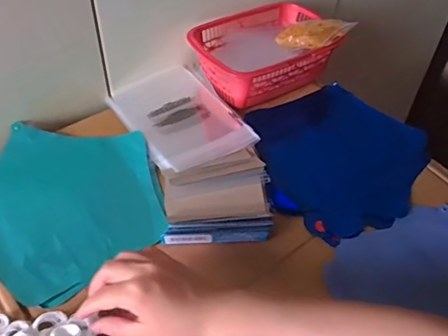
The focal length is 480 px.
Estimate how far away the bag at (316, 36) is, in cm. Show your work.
Edge pixels: (276, 35), (347, 32)
Physical span ≈ 10.6 cm
Span in pixels = √((347 − 276)² + (35 − 32)²) = 71 px
Depth = focal length × physical span / span in pixels = 480 × 10.6 / 71 = 71.7 cm
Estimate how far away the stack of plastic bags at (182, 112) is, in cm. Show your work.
Edge pixels: (106, 98), (258, 140)
Physical span ≈ 21.6 cm
Span in pixels = √((258 − 106)² + (140 − 98)²) = 158 px
Depth = focal length × physical span / span in pixels = 480 × 21.6 / 158 = 65.6 cm
